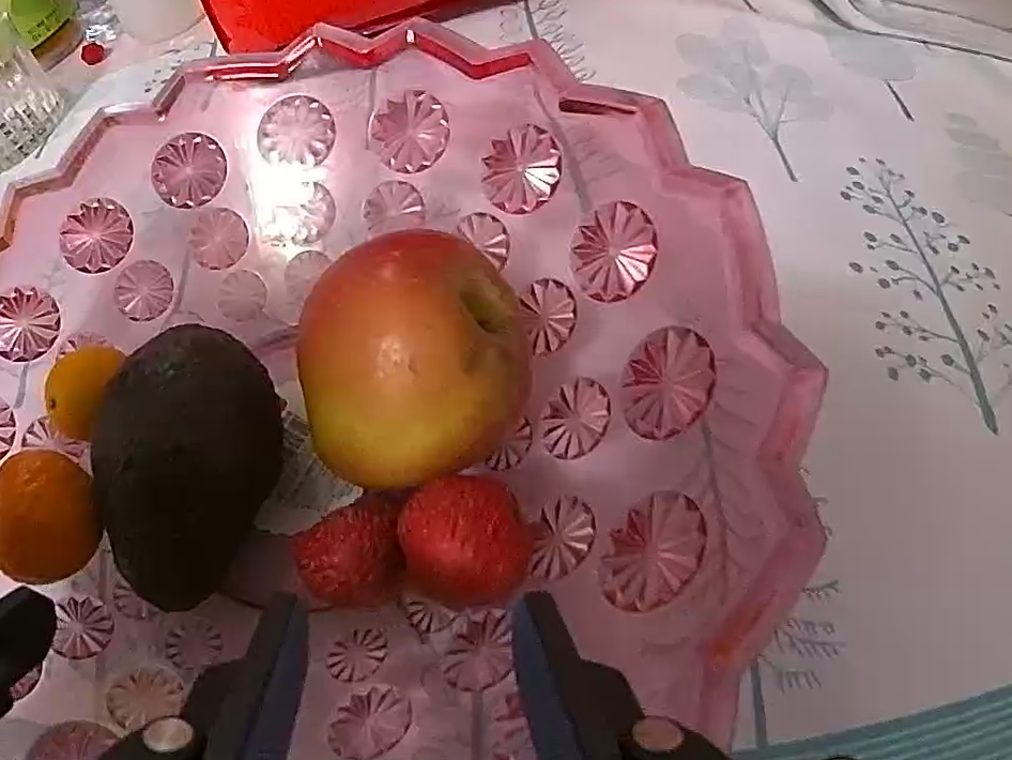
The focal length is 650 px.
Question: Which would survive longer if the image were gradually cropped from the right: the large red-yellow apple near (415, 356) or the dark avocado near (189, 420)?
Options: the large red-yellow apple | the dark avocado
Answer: the dark avocado

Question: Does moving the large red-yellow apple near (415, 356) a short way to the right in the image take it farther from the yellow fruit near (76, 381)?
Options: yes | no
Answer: yes

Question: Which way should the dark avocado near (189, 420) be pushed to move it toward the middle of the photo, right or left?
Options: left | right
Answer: right

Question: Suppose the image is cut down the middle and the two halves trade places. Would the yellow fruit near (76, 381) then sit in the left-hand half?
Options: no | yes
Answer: no

